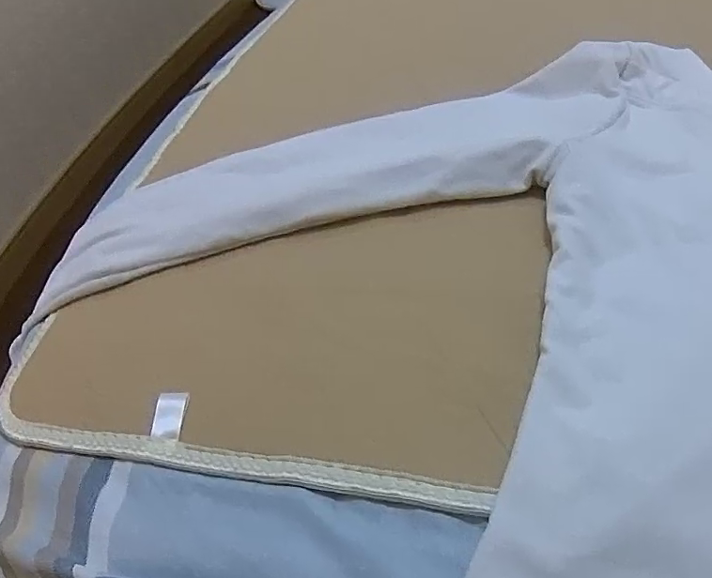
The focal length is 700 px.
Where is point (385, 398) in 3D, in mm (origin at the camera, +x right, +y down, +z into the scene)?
(16, 59, 381)

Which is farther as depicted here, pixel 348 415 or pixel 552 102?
pixel 552 102

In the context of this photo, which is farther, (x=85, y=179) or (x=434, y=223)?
(x=85, y=179)

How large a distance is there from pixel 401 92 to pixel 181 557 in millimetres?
439

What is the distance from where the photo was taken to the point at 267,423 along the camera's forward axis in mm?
387

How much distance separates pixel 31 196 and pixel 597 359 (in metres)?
1.578

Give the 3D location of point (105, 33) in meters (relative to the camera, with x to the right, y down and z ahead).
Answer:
(-0.696, -0.712, 1.745)

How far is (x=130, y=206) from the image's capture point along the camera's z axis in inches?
22.16

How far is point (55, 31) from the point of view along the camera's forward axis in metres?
1.579

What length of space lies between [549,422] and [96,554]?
0.259m

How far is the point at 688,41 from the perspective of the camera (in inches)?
24.60

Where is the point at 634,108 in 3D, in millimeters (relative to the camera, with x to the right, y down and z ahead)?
(209, -149, 509)

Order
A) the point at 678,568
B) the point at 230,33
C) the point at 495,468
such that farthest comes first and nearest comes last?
the point at 230,33 > the point at 495,468 > the point at 678,568

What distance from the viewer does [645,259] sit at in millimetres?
402

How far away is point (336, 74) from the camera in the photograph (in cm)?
66.9

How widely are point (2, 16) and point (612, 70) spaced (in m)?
1.451

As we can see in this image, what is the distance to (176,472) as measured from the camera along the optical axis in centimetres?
37.9

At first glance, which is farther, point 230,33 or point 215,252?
point 230,33

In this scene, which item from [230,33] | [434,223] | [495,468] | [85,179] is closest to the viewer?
[495,468]

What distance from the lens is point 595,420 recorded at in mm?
331

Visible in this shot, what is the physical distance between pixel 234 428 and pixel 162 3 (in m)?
1.864

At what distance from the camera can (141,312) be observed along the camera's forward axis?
1.579 feet

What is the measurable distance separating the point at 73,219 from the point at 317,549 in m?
1.603
